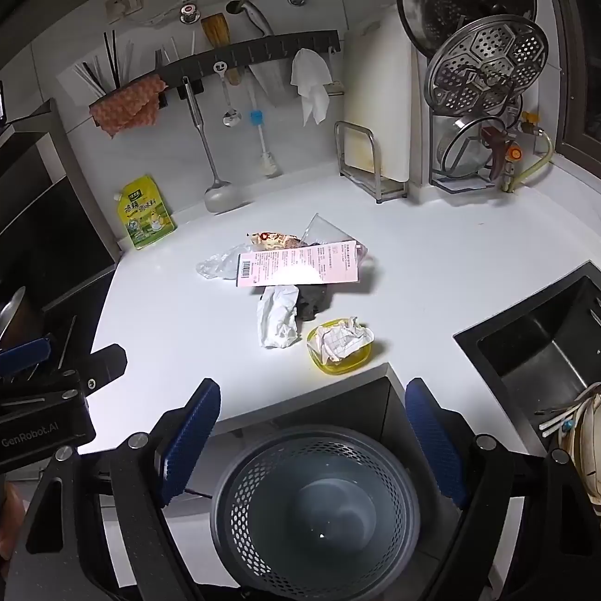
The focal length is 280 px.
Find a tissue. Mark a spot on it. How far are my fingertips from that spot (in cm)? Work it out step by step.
Where the fingertips would meet: pixel (315, 393), depth ≈ 12.9 cm
Tissue: pixel (276, 307), depth ≈ 37.9 cm
Ahead = object depth − fingertip depth = 37.9 − 12.9 = 25.0 cm
Right of the fingertips ≈ -4.9 cm
Down from the fingertips ≈ -4.7 cm
Total distance = √(ahead² + right² + down²) = √(25.0² + (-4.9)² + (-4.7)²) = 25.9 cm
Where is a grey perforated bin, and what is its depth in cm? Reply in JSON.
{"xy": [315, 514], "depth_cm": 48.5}
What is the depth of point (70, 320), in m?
0.513
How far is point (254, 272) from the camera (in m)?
0.396
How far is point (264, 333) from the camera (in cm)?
37.0
